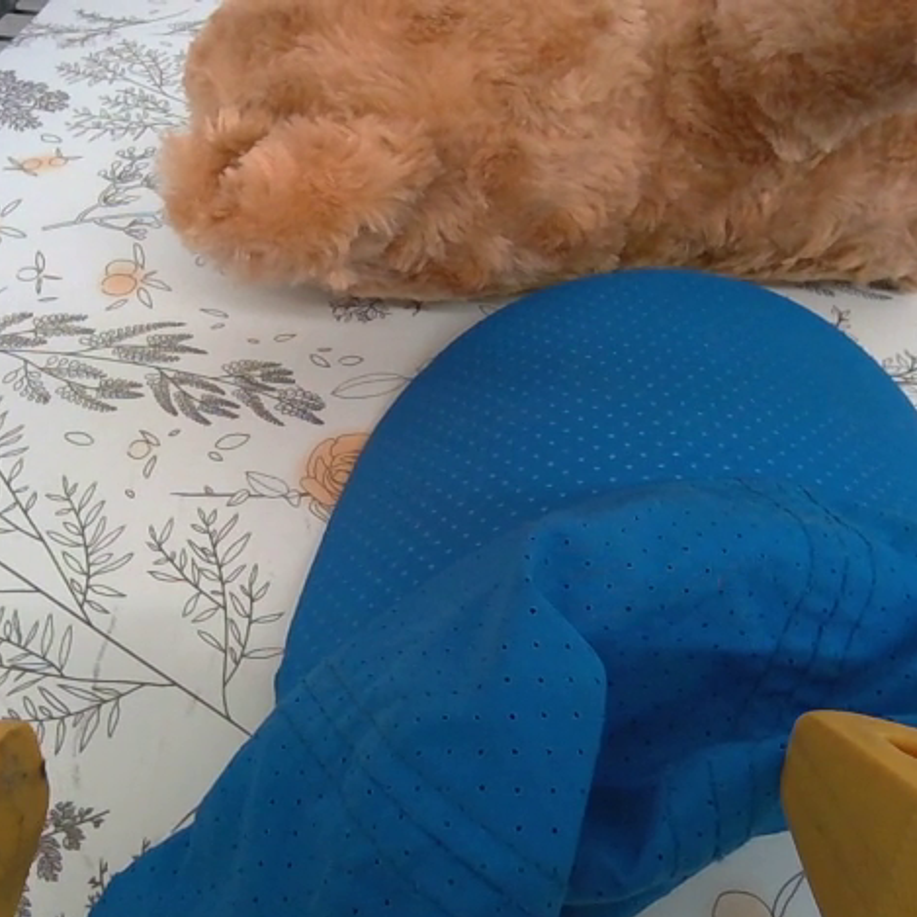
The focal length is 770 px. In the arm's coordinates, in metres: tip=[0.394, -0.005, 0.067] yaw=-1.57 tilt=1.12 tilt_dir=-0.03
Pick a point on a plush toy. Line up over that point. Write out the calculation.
Plush toy: at (376, 147)
Spot straight below the gripper: (411, 756)
Gap right in the picture ≈ -0.007 m
Gap up in the picture ≈ 0.130 m
Picture right, in the arm's axes = (cos(yaw), sin(yaw)) = (cos(-1.57), sin(-1.57)) = (0.001, -1.000)
Picture up, in the arm's axes = (-sin(yaw), cos(yaw)) = (1.000, 0.001)
Move = gap right × picture right + gap up × picture up = -0.007 × (0.001, -1.000) + 0.130 × (1.000, 0.001) = (0.130, 0.007) m
Goal = tip + move = (0.394, -0.005) + (0.130, 0.007) = (0.524, 0.002) m
Distance to move = √(0.130² + 0.007²) = 0.130 m
Lined up before the move (within 0.02 m)? 0.130 ≥ 0.02, so no
